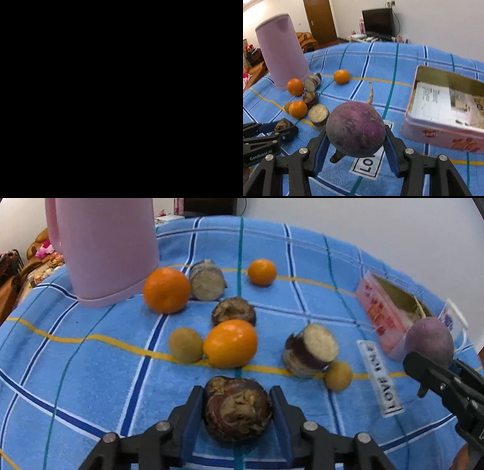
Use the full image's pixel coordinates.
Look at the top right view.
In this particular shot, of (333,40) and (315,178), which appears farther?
(333,40)

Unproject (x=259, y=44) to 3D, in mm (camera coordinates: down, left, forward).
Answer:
(-164, 309, 230)

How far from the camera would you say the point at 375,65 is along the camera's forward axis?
30.7 cm

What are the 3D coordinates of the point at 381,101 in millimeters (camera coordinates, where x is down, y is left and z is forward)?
(7, -35, 233)

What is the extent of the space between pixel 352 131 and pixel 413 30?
1666mm

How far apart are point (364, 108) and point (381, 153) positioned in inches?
3.57

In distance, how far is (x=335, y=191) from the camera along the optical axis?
0.111 meters

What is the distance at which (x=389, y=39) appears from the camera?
1.542m

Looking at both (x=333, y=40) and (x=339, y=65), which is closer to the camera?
(x=339, y=65)

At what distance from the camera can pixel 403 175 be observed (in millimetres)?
64

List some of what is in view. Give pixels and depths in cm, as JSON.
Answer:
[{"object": "radish", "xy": [355, 129], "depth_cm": 8.2}]

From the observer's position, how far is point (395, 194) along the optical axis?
0.105m

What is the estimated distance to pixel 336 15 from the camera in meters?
3.376

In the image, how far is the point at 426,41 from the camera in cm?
121.3

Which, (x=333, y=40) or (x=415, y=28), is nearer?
(x=415, y=28)

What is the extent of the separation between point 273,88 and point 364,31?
2.247 metres

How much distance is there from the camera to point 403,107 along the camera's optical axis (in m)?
0.217

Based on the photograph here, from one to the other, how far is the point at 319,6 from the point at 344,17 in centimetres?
131.3
